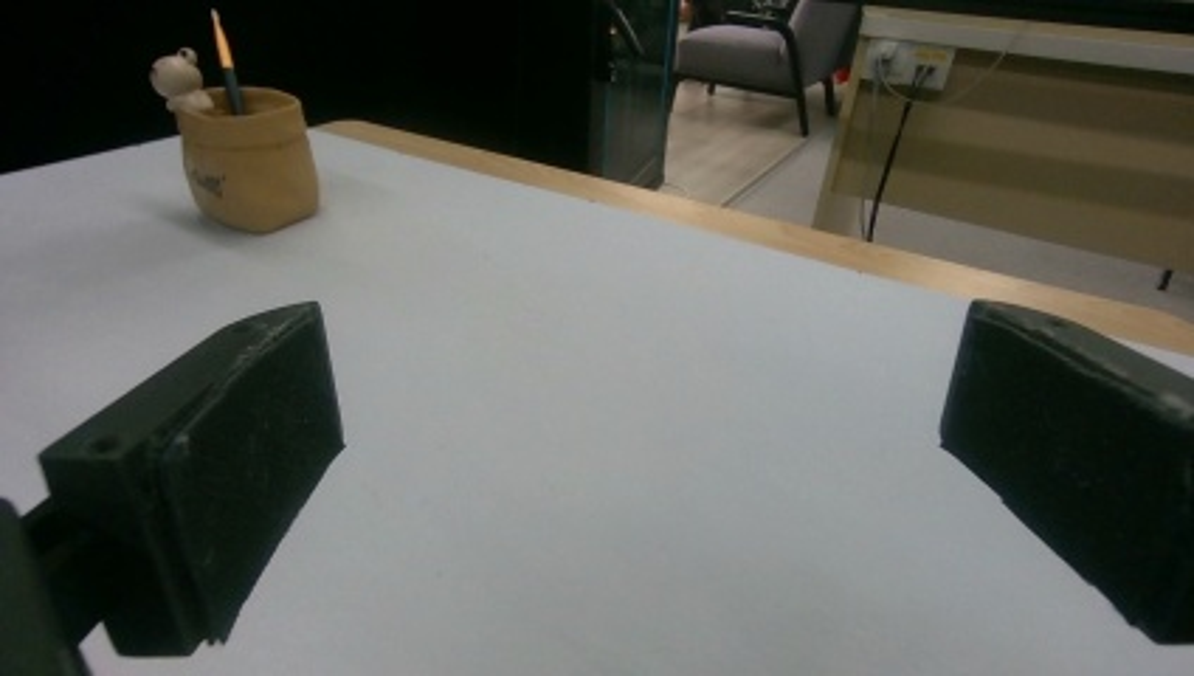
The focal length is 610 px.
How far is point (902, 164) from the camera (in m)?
1.417
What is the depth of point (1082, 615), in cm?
19.5
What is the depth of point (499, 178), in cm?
56.4
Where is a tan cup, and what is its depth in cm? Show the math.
Location: (246, 150)
Edge pixels: (188, 171), (309, 145)
Size in pixels = sqrt((309 - 188)^2 + (171 - 145)^2) = 124 px
Real size ≈ 7.6 cm
Distance from the camera = focal length * real size / size in pixels = 610 * 7.6 / 124 = 37.4 cm
